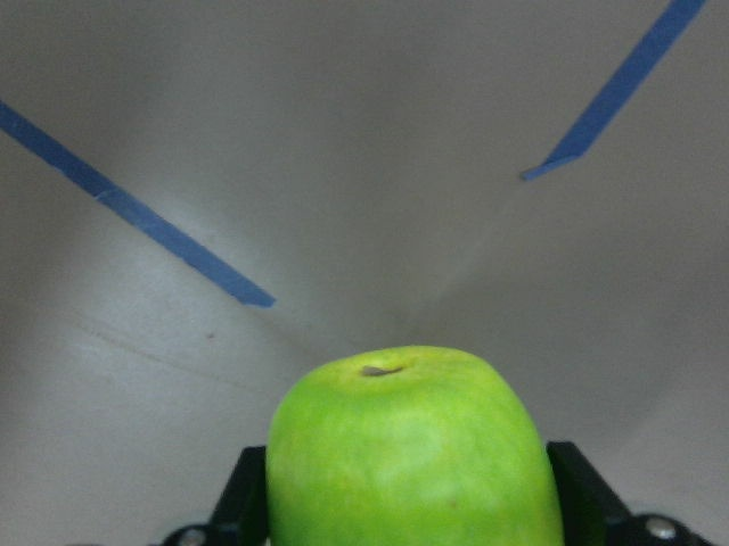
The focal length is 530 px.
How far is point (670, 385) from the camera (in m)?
0.202
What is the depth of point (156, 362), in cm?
22.5
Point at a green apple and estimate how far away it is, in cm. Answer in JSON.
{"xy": [403, 446], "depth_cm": 13.7}
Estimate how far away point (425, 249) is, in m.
0.204
